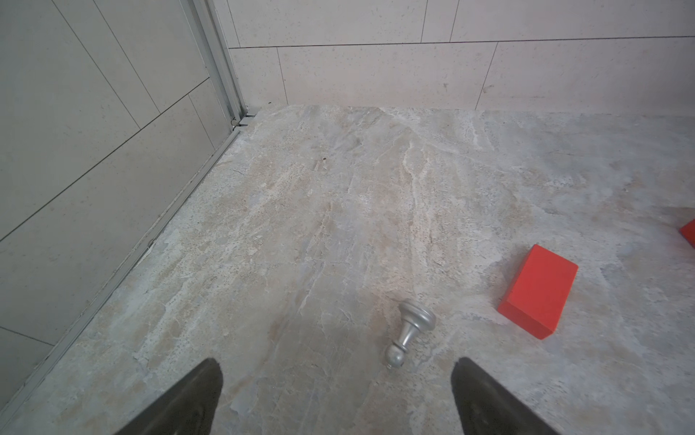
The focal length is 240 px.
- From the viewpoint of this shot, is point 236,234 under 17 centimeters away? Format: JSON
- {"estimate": false}
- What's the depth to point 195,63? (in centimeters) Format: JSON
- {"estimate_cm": 32}
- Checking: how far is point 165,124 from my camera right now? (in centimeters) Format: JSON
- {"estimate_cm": 29}
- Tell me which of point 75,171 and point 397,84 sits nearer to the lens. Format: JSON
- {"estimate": "point 75,171"}
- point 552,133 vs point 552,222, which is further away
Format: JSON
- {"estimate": "point 552,133"}
